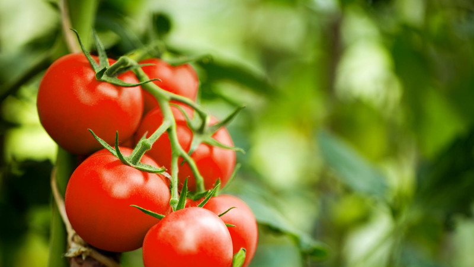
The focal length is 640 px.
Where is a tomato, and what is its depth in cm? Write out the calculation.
Position in the image: (114, 201)
Opposite edges: (65, 201), (168, 201)
Span in pixels = 168 - 65 = 103 px
True span ≈ 6.2 cm
Distance from the camera = focal length · true span / span in pixels = 640 · 6.2 / 103 = 38.5 cm
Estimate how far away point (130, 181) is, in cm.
38.5
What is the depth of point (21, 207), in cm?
67.7
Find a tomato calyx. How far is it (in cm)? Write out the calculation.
Position in the image: (106, 67)
Opposite edges: (71, 29), (138, 85)
Span in pixels = √((138 - 71)² + (85 - 29)²) = 87 px
True span ≈ 5.5 cm
Distance from the camera = focal length · true span / span in pixels = 640 · 5.5 / 87 = 40.5 cm
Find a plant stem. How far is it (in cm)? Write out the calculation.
Position in the image: (172, 133)
Opposite edges: (130, 59), (175, 207)
Span in pixels = √((175 - 130)² + (207 - 59)²) = 155 px
True span ≈ 10.1 cm
Distance from the camera = focal length · true span / span in pixels = 640 · 10.1 / 155 = 41.7 cm
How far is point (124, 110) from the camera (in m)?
0.412
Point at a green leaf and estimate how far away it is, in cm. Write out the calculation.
Position in the image: (284, 227)
Opposite edges: (240, 196), (326, 257)
Span in pixels = √((326 - 240)² + (257 - 196)²) = 105 px
True span ≈ 8.6 cm
Distance from the camera = focal length · true span / span in pixels = 640 · 8.6 / 105 = 52.4 cm
